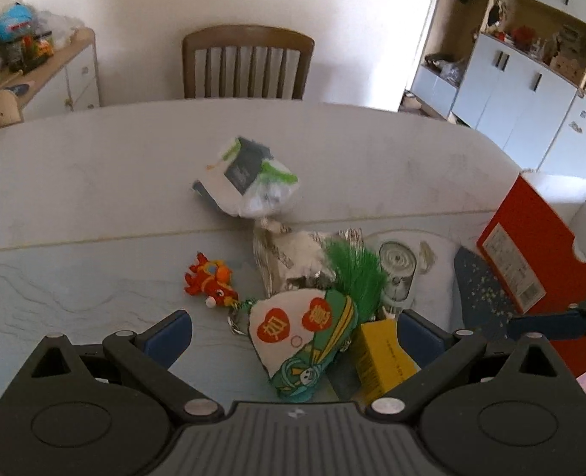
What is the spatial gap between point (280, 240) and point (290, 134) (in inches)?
9.45

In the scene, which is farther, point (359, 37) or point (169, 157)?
point (359, 37)

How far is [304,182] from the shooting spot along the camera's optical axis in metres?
0.37

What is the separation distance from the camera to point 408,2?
0.97m

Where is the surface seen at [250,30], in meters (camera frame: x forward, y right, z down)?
(0.905, -0.144, -0.696)

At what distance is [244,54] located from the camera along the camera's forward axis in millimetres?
984

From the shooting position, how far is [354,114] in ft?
1.75

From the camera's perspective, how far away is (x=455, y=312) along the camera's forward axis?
27.4 cm

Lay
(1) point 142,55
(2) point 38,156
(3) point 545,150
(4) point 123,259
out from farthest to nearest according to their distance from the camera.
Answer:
(3) point 545,150 → (1) point 142,55 → (2) point 38,156 → (4) point 123,259

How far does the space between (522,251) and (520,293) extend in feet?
0.15

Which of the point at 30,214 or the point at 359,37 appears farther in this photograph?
the point at 359,37

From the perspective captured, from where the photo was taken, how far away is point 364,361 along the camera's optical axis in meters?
0.21

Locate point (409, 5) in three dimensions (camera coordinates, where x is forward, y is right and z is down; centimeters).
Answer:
(98.8, 47.6, -95.2)

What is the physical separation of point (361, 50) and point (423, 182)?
98.6 cm

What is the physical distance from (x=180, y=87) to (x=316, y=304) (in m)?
1.13

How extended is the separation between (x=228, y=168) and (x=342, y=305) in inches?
6.74

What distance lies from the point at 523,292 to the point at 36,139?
701 millimetres

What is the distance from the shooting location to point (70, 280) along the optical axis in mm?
233

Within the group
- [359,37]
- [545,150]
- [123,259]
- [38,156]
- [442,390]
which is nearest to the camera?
[442,390]

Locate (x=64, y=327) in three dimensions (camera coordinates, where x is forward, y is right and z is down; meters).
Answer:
(0.202, -0.185, 0.073)

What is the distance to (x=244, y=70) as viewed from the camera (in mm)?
1025

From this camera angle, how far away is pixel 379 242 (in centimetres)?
30.1

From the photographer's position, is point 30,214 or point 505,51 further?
point 505,51
